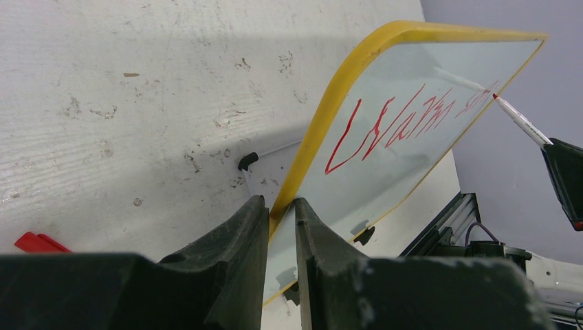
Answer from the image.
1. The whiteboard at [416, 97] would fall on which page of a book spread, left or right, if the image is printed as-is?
right
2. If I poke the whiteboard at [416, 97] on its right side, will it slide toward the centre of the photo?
yes
